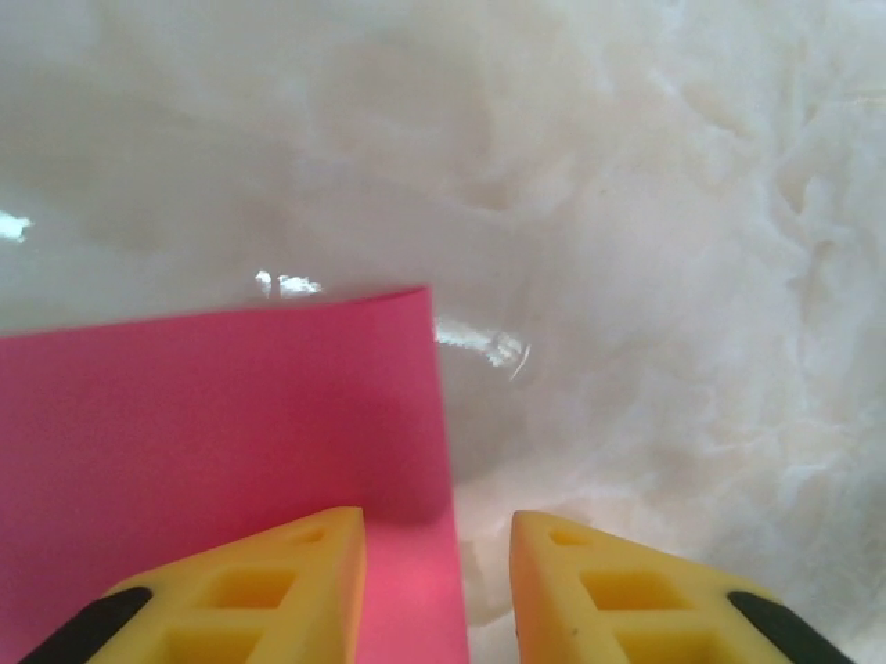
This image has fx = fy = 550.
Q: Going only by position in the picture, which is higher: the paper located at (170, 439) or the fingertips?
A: In the picture, the paper located at (170, 439) appears higher than the fingertips.
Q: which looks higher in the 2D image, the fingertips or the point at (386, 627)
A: In the 2D image, the fingertips appear higher than the point at (386, 627).
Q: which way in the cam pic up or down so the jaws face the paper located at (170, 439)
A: I'd say up.
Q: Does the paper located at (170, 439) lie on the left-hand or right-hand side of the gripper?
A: Going by the photo, left.
